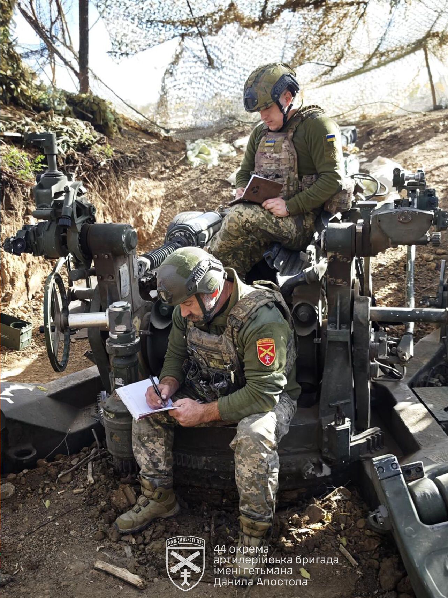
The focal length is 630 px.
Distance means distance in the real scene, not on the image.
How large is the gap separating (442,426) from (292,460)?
111 centimetres

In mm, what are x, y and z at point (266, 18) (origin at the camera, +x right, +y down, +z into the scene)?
(664, -4381, 9773)

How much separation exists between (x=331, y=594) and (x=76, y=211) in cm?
284

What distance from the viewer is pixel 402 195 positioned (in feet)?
17.8

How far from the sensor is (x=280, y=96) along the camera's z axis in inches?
178

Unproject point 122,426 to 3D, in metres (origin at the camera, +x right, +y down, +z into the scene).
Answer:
(-0.65, 0.82, 3.99)

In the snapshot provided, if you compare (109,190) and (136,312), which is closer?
(136,312)

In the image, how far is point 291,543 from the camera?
369 cm

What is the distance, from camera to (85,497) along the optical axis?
4.22 meters

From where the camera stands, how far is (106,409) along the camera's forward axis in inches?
159

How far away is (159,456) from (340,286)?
1.55 meters

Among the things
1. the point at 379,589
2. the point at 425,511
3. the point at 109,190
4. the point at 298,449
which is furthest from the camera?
the point at 109,190

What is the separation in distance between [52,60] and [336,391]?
25.4 ft

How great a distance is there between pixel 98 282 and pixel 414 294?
361 cm

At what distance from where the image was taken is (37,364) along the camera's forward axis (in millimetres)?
6914

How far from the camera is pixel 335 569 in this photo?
3.52 metres

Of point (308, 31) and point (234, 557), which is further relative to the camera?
point (308, 31)

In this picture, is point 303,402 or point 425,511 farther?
point 303,402

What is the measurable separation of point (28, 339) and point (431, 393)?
4504 mm

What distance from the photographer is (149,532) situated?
12.5ft

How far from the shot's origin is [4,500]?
4246 millimetres

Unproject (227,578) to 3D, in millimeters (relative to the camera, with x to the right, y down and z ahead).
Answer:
(17, 1553, 3482)

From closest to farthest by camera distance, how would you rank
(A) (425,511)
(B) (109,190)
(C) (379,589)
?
1. (A) (425,511)
2. (C) (379,589)
3. (B) (109,190)
